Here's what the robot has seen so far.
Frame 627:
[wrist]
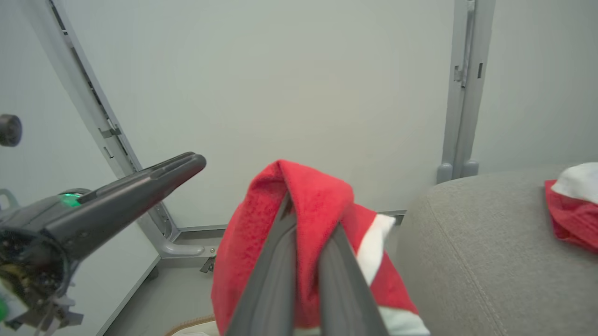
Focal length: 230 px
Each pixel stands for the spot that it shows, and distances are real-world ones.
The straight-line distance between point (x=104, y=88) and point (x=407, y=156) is 88 centimetres.
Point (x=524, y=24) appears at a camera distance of 48 centimetres.
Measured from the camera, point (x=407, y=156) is 65 centimetres away.
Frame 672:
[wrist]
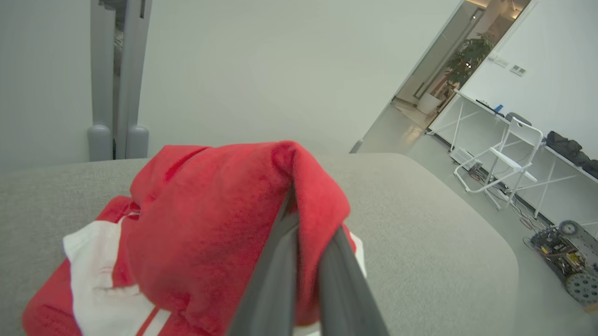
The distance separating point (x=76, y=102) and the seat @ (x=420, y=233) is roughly 69 centimetres.
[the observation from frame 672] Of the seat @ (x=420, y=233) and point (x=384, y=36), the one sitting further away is point (x=384, y=36).
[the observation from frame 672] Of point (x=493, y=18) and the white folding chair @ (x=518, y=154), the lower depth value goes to the white folding chair @ (x=518, y=154).
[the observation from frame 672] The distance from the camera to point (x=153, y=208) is 14 centimetres.
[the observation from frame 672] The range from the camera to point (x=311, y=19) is 56 centimetres.
